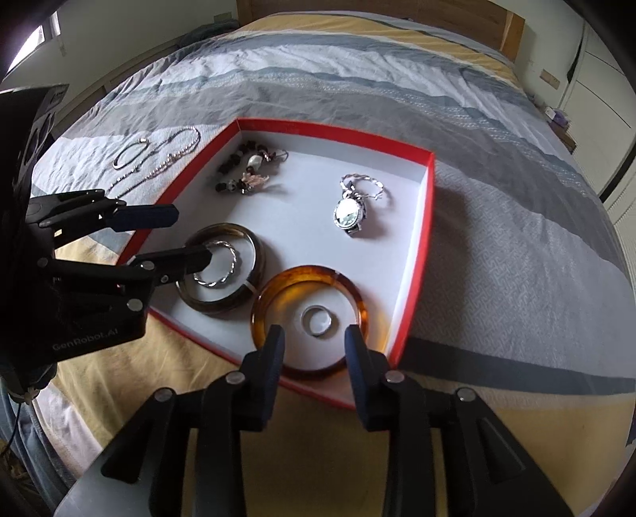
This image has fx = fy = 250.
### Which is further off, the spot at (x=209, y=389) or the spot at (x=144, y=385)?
Depth comparison of the spot at (x=209, y=389) and the spot at (x=144, y=385): the farther is the spot at (x=144, y=385).

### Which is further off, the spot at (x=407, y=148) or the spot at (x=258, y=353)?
Depth comparison of the spot at (x=407, y=148) and the spot at (x=258, y=353): the farther is the spot at (x=407, y=148).

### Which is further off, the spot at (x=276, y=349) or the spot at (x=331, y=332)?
Depth comparison of the spot at (x=276, y=349) and the spot at (x=331, y=332): the farther is the spot at (x=331, y=332).

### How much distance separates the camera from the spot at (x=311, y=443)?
The spot at (x=311, y=443) has a depth from the camera of 11.8 centimetres.

